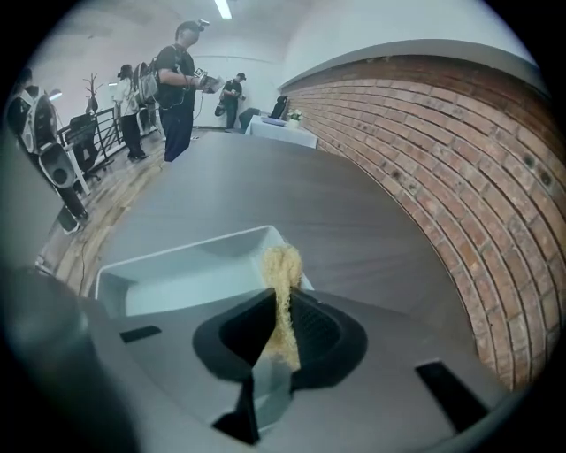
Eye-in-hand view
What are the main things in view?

Gripper, yellowish item, tray, tables, people, wall

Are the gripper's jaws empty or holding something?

Holding something

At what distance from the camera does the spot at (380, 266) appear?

19.9 centimeters

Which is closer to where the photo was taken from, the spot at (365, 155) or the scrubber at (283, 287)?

The scrubber at (283, 287)

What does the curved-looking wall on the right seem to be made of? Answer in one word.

Brick

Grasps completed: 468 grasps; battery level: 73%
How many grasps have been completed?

468 grasps have been completed.

